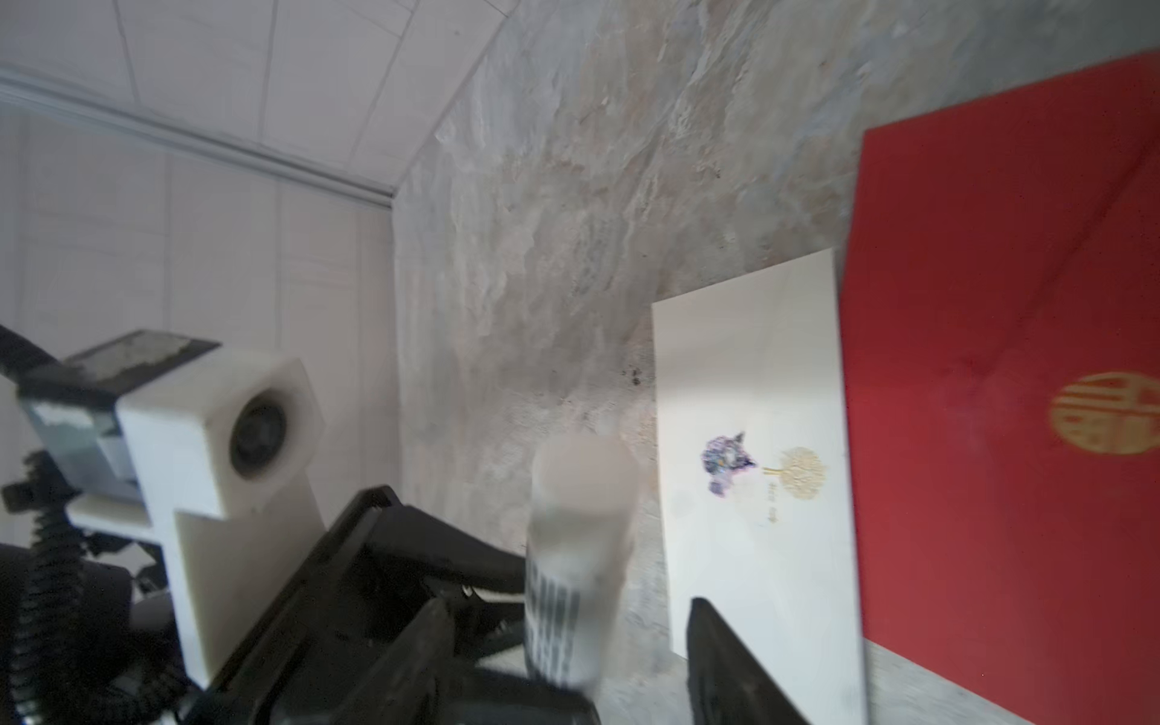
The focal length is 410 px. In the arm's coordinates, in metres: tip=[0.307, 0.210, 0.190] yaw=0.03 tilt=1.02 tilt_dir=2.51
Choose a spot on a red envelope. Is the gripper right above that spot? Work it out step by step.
Red envelope: at (1000, 288)
Spot straight below the gripper: (554, 623)
Offset right in the picture ≈ 0.065 m
Offset up in the picture ≈ 0.092 m
Picture right, in the arm's axes = (cos(yaw), sin(yaw)) = (cos(0.03), sin(0.03)) = (1.000, 0.030)
Picture up, in the arm's axes = (-sin(yaw), cos(yaw)) = (-0.030, 1.000)
Move = offset right * picture right + offset up * picture up = 0.065 * (1.000, 0.030) + 0.092 * (-0.030, 1.000) = (0.062, 0.094) m
Target = tip + move = (0.307, 0.210) + (0.062, 0.094) = (0.369, 0.304) m
Distance to move = sqrt(0.062^2 + 0.094^2) = 0.113 m
Lined up (within 0.02 m)? 0.113 >= 0.02, so no
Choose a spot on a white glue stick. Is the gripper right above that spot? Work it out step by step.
White glue stick: at (570, 524)
Spot straight below the gripper: (554, 623)
Offset right in the picture ≈ 0.016 m
Offset up in the picture ≈ 0.025 m
Picture right, in the arm's axes = (cos(yaw), sin(yaw)) = (cos(0.03), sin(0.03)) = (1.000, 0.030)
Picture up, in the arm's axes = (-sin(yaw), cos(yaw)) = (-0.030, 1.000)
Move = offset right * picture right + offset up * picture up = 0.016 * (1.000, 0.030) + 0.025 * (-0.030, 1.000) = (0.015, 0.025) m
Target = tip + move = (0.307, 0.210) + (0.015, 0.025) = (0.322, 0.235) m
Distance to move = sqrt(0.015^2 + 0.025^2) = 0.029 m
Lined up (within 0.02 m)? 0.029 >= 0.02, so no
